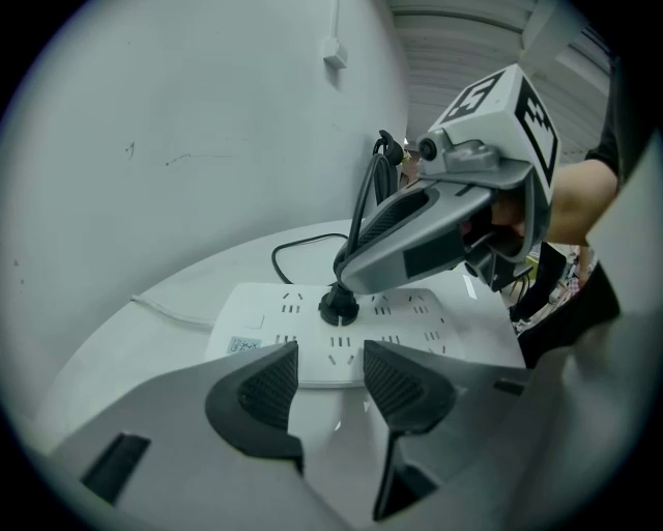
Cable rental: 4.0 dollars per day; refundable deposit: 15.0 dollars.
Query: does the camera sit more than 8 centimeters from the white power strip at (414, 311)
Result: yep
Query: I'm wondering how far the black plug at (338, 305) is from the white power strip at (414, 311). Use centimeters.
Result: approx. 7.2 centimeters
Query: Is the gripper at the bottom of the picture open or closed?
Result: It is open.
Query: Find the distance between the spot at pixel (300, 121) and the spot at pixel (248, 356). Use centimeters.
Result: approx. 53.1 centimeters
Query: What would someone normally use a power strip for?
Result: It is used to plug several electrical devices into one power source.
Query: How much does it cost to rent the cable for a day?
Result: Renting the cable costs 4.0 dollars per day.
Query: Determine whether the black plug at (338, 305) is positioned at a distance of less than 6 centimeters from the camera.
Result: nope
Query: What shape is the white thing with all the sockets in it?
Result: It is roughly rectangular.
